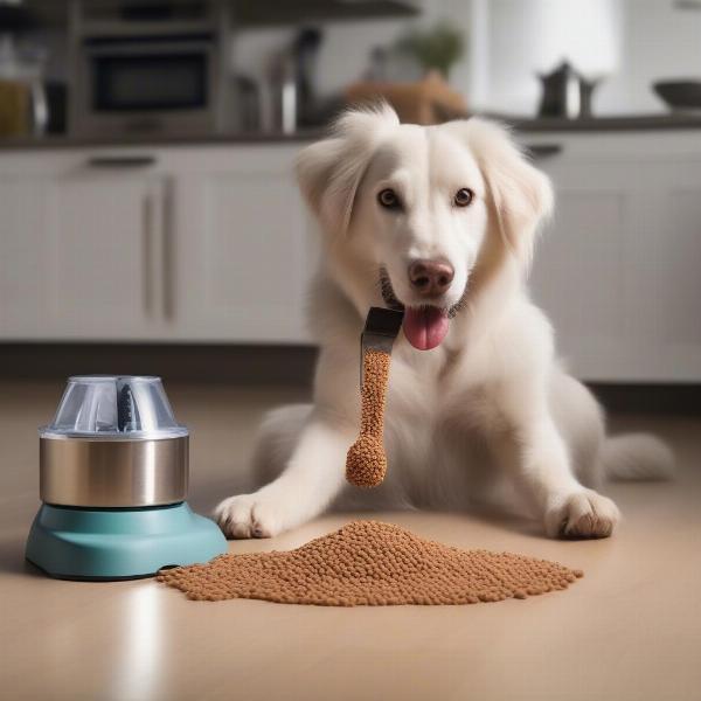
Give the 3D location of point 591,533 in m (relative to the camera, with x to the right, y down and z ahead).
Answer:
(0.40, 0.30, 2.06)

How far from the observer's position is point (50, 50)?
6.23 meters

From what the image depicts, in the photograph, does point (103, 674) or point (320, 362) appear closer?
point (103, 674)

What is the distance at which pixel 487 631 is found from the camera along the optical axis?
1.50 meters

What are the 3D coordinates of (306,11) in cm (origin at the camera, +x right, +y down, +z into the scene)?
(-21, -162, 595)

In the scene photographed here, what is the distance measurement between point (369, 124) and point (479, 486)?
727 millimetres

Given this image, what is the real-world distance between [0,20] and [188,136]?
63.2 inches

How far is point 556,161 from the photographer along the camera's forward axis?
15.4 feet

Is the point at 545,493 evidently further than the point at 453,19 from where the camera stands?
No

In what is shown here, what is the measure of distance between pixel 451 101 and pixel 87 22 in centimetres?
187

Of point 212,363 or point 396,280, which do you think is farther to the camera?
point 212,363

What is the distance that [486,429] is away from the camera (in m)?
2.31

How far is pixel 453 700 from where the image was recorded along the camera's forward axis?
1229mm

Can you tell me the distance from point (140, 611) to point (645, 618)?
640 millimetres

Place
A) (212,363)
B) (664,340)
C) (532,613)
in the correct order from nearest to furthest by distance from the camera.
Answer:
(532,613) < (664,340) < (212,363)

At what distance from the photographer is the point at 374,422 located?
2037mm

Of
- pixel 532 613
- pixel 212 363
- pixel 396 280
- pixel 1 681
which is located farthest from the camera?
pixel 212 363

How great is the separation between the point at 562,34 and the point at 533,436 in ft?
12.5

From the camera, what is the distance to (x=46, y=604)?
63.7 inches

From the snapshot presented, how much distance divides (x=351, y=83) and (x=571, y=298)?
1.76 meters

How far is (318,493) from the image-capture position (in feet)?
7.11

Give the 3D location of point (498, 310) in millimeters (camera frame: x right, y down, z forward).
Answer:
(271, -74, 2281)

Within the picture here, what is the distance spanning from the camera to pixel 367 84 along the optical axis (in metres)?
5.17
